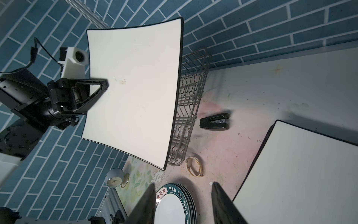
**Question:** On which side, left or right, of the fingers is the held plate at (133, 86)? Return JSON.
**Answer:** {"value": "left"}

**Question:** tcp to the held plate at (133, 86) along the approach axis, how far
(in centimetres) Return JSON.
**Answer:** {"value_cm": 15.6}

